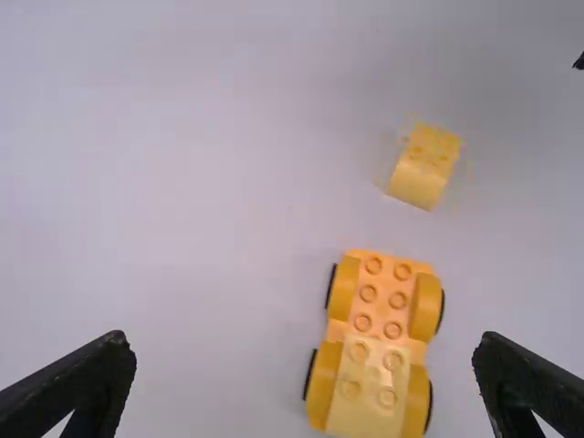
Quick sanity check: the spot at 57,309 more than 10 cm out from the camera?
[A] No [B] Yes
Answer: B
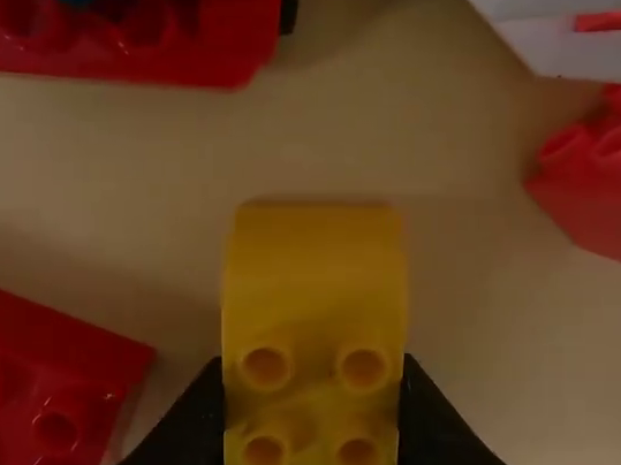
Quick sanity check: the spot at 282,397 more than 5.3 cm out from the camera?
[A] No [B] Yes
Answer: B
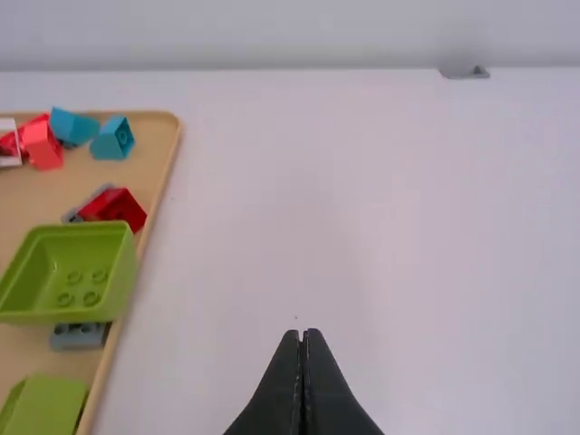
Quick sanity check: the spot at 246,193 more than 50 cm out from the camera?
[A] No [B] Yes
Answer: A
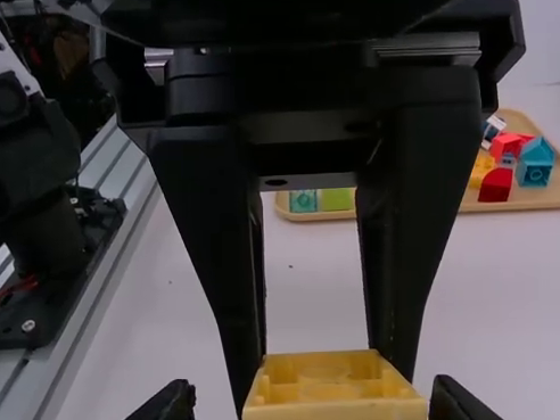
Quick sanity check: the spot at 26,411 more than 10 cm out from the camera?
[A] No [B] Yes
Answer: B
